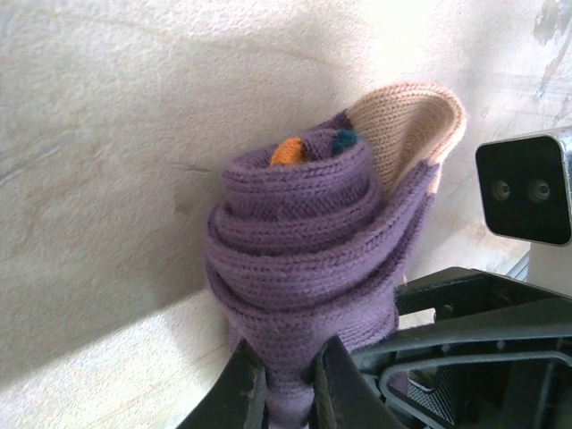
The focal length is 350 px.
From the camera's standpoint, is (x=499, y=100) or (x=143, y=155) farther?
(x=499, y=100)

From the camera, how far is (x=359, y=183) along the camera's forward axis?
7.4cm

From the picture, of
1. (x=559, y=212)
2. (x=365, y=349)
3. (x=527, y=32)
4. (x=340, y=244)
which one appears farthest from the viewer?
(x=527, y=32)

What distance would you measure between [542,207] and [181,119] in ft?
0.436

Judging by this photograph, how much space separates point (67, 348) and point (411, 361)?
3.81 inches

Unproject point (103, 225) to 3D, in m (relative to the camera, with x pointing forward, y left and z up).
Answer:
(0.079, 0.041, -0.003)

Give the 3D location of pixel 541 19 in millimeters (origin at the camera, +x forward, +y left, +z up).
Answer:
(194, -146, 109)

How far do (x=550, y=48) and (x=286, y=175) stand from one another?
0.250m

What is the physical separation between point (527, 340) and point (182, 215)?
0.112 m

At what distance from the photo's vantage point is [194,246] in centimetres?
9.7

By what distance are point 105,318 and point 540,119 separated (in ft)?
1.012

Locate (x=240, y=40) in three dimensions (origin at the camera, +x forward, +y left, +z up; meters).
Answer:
(0.084, 0.010, 0.042)

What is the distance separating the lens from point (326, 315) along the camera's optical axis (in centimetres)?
6.6

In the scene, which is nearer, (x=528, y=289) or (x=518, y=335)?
(x=518, y=335)

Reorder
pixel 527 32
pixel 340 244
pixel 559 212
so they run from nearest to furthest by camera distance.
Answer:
pixel 340 244, pixel 559 212, pixel 527 32

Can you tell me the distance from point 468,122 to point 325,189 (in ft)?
0.492

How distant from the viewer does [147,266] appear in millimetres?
90

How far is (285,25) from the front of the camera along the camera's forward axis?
9.1cm

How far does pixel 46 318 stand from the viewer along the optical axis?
7.8 centimetres

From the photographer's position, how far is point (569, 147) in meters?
0.120

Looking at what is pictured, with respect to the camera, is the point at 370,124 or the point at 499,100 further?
the point at 499,100

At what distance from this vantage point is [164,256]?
9.2 centimetres

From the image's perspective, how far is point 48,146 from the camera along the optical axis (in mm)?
67
